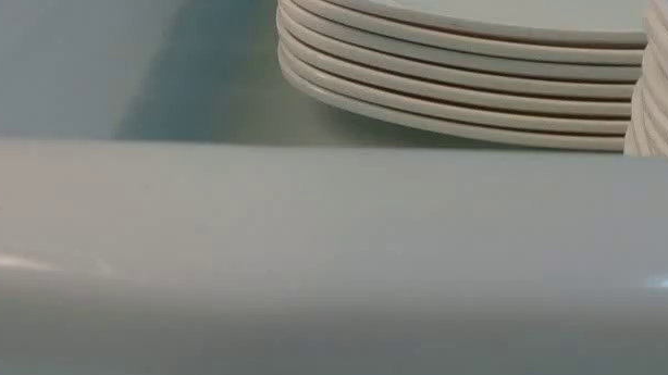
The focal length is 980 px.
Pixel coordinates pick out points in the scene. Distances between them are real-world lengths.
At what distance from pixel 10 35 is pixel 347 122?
13.1cm

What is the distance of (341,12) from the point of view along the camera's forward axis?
13.22 inches

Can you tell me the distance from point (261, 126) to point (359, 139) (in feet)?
0.135

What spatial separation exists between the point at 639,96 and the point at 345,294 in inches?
5.62

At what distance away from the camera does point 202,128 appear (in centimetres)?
40.8

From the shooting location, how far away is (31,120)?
340 mm

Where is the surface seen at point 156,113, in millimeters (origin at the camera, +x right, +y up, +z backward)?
(-72, 30, -416)

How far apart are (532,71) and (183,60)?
18.0cm

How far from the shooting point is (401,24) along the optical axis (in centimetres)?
33.0

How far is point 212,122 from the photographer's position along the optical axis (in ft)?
1.345

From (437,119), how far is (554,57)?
49 millimetres

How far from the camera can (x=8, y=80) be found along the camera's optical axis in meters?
0.325

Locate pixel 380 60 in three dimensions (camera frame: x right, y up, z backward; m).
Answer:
(0.016, 0.044, -0.340)

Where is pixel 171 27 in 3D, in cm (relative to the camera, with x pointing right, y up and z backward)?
(-7.3, 7.3, -46.3)

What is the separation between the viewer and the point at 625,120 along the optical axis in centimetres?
33.0

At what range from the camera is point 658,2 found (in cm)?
21.9

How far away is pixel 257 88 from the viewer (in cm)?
42.7

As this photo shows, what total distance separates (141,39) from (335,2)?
12.8 cm
